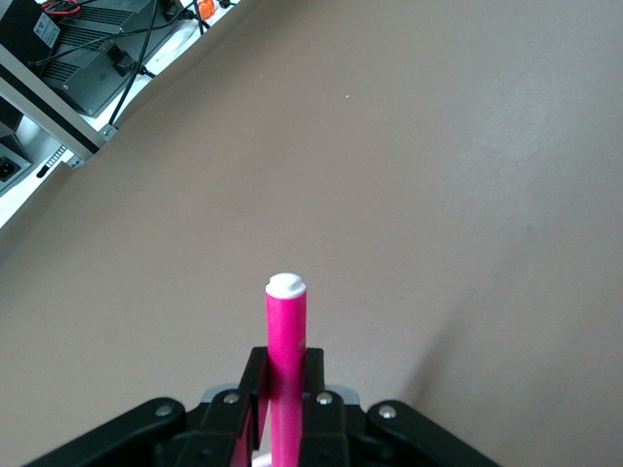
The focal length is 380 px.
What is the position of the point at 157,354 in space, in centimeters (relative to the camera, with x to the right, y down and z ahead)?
(-14.2, 10.9, 34.0)

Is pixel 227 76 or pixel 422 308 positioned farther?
pixel 227 76

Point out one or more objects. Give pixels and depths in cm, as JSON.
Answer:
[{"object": "pen", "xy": [285, 359], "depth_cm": 14.2}]

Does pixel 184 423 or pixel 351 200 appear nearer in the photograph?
pixel 184 423

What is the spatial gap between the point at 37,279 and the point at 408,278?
0.418m

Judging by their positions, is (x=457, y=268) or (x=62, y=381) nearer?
(x=457, y=268)

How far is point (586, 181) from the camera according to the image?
0.297m

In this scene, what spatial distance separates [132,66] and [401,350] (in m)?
0.552

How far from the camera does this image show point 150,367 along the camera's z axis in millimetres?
336

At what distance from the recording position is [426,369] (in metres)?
0.268

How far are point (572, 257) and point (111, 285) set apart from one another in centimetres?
42.2

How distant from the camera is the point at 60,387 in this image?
35.4 centimetres

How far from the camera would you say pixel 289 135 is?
0.420 metres

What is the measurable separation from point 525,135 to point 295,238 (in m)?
0.226

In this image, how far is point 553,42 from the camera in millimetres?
371

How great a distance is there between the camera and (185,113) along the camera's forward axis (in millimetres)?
497

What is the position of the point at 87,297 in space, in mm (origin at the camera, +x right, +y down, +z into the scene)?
(-241, 66, 397)

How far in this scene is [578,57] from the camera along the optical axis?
13.93 inches
